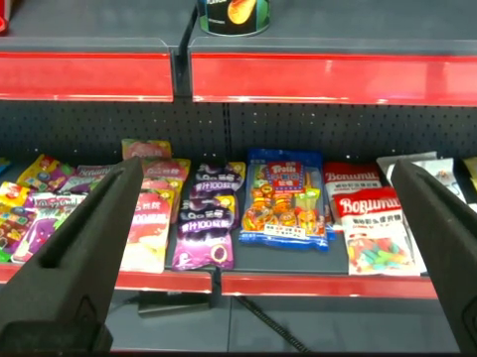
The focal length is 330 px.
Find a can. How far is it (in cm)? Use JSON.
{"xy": [231, 18], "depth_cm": 27.4}
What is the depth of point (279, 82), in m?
0.274
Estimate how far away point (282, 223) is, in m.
0.604
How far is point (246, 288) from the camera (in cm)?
57.7
